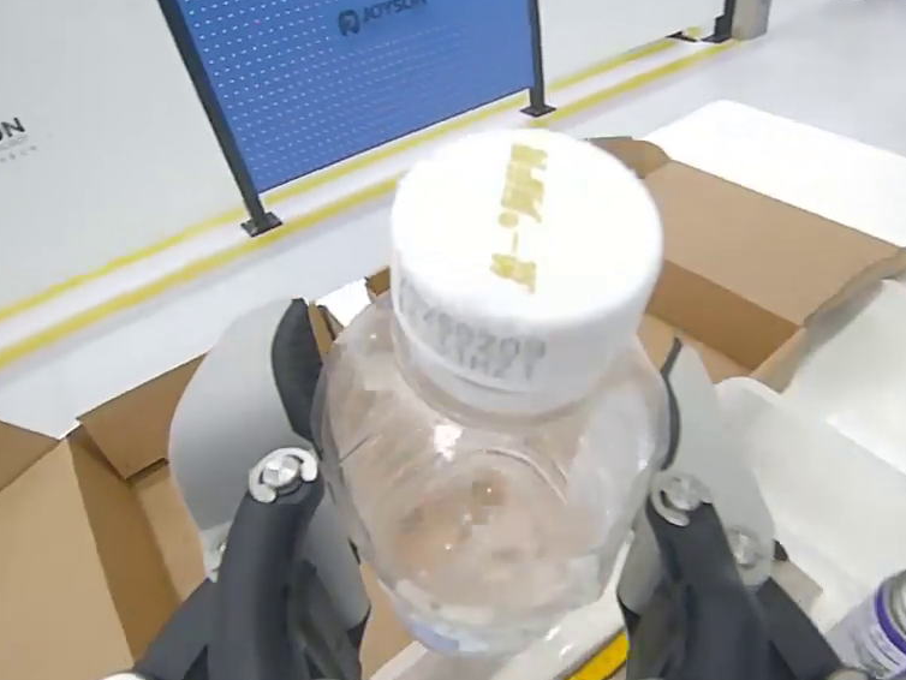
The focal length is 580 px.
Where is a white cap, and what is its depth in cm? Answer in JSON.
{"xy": [525, 239], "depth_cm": 7.6}
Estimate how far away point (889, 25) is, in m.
3.458
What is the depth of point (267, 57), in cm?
204.1
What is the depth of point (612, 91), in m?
3.071
